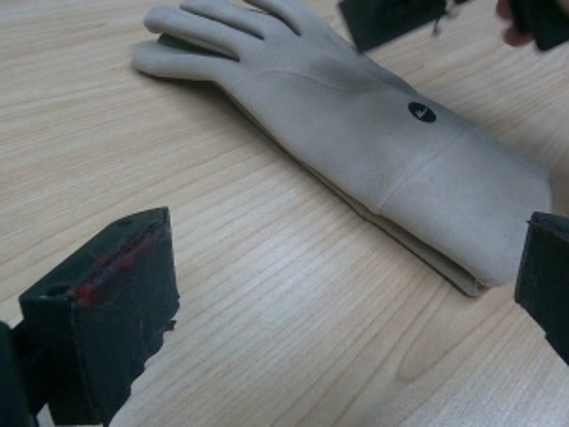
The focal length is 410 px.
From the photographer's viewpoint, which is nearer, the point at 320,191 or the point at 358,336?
the point at 358,336

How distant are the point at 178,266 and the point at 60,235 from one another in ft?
0.156

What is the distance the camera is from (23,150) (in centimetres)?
19.0

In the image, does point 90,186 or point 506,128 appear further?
point 506,128

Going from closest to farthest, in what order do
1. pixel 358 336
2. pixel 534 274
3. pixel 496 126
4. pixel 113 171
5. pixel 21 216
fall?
pixel 534 274, pixel 358 336, pixel 21 216, pixel 113 171, pixel 496 126

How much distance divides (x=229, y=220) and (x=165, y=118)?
0.259 feet

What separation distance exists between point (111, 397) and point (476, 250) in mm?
138

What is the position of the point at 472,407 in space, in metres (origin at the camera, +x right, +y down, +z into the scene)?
(0.062, 0.064, 0.129)

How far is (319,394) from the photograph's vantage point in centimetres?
12.7

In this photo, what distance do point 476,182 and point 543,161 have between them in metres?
0.085

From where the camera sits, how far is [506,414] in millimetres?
128

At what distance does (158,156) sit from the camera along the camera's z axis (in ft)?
0.649

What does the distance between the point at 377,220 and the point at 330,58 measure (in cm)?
9.7

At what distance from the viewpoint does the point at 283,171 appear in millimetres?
200

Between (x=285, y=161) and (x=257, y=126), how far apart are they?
0.104 feet

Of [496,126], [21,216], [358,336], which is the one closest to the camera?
[358,336]

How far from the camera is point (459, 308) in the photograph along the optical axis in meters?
0.155

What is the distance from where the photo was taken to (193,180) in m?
0.188

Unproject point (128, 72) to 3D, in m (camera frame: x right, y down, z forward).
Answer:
(-0.092, -0.083, 0.246)

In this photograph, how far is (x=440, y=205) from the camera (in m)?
0.167

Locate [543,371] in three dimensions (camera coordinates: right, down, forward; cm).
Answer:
(9.4, 5.7, 13.9)

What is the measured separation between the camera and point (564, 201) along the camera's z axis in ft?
0.679
